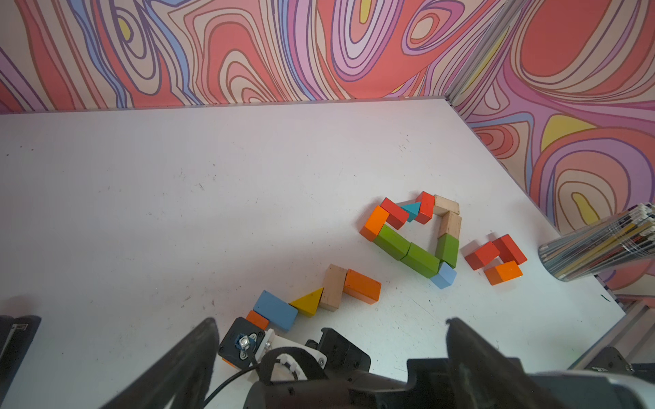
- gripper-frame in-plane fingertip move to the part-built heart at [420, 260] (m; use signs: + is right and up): +0.167, -0.192
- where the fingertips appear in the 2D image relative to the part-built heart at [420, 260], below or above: below
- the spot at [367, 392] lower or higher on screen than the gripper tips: lower
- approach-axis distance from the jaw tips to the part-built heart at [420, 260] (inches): 10.5
